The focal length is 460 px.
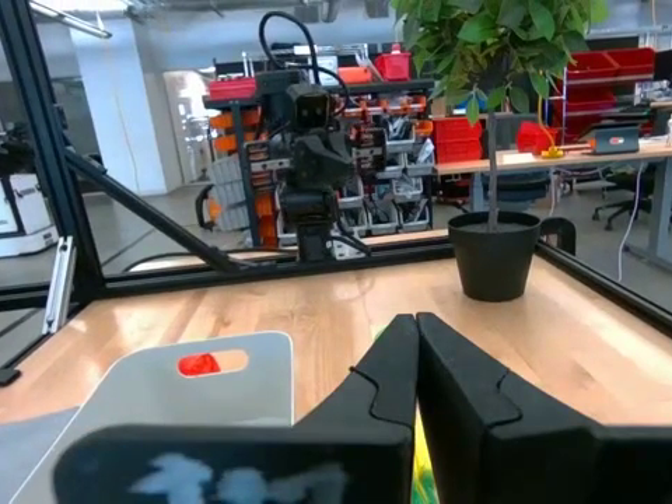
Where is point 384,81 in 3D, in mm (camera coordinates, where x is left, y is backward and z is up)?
(-248, -2279, 861)

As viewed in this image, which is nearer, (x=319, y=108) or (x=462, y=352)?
(x=462, y=352)

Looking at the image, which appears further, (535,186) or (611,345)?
(535,186)

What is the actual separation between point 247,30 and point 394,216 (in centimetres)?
359.3

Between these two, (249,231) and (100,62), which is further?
(100,62)

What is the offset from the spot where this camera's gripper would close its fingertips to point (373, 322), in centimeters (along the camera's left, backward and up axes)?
(-2.8, -45.3, -6.9)

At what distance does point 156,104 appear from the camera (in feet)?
16.83

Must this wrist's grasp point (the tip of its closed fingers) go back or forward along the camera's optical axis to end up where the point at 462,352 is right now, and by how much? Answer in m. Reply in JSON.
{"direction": "back", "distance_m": 0.028}

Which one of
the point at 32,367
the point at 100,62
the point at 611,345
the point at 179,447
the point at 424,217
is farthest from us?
the point at 100,62

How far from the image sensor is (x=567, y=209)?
3.89 meters

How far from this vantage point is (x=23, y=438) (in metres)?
0.39

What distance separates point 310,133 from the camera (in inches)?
21.83

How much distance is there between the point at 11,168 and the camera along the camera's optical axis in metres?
0.80

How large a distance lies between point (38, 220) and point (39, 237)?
0.435 feet

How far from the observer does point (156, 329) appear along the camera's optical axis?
609mm

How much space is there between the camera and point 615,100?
3.77 meters

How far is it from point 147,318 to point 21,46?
15.74 inches

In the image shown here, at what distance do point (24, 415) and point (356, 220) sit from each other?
2.10 meters

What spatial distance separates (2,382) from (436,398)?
58.3 cm

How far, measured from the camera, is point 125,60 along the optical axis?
4946 millimetres

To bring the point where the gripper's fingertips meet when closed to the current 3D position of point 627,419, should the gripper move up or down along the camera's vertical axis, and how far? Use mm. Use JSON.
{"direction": "down", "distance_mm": 114}

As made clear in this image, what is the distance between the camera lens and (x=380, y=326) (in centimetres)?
54.5

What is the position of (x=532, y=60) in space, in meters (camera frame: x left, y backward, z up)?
(-0.201, -0.447, 0.195)

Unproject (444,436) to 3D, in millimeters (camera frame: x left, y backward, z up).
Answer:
(-19, -75, -31)

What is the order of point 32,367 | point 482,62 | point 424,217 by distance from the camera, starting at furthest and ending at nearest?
point 424,217 → point 32,367 → point 482,62

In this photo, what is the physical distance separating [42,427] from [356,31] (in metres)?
4.90

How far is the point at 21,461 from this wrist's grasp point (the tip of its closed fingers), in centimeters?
39.2
